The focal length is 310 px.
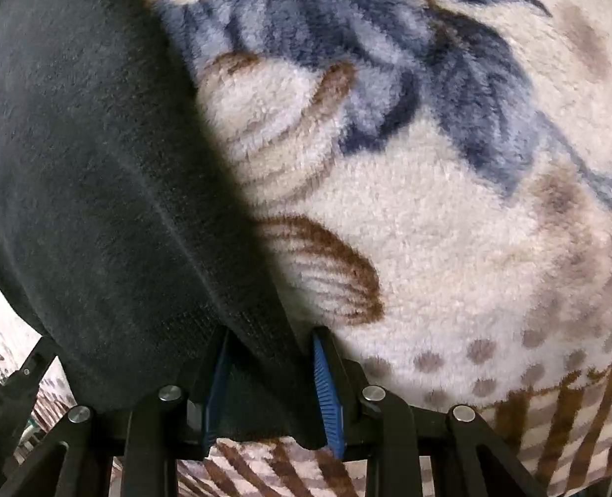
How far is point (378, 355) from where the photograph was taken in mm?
112

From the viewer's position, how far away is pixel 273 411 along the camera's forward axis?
127mm

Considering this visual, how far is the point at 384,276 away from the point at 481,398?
73 mm

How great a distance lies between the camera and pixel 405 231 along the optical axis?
0.091 meters

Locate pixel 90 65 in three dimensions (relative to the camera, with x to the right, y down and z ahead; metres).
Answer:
(-0.087, -0.078, 0.087)

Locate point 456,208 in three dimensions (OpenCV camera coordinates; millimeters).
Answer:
(45, -12, 84)

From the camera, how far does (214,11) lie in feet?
0.260

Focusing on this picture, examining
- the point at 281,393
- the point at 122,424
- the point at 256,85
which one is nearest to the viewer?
the point at 122,424

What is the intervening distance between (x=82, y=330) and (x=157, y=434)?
14.5cm

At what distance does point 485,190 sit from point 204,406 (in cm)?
10.0

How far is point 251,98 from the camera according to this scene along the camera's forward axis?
3.51 inches

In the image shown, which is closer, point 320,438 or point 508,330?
point 508,330

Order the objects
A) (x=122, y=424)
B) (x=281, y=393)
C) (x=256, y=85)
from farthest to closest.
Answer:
(x=281, y=393)
(x=256, y=85)
(x=122, y=424)

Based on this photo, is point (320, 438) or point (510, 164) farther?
point (320, 438)

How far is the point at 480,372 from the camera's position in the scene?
0.100 metres

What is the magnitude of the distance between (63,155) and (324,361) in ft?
0.498

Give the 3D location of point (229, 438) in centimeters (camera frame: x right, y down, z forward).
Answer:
(-4.3, 11.1, 15.0)

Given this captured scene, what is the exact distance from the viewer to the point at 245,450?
0.154 meters

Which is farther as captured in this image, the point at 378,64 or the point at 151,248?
the point at 151,248

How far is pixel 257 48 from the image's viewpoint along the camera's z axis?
0.082 meters

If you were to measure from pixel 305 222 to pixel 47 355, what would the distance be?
0.775 ft

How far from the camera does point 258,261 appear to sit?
0.106 m

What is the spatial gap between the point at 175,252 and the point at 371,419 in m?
0.092
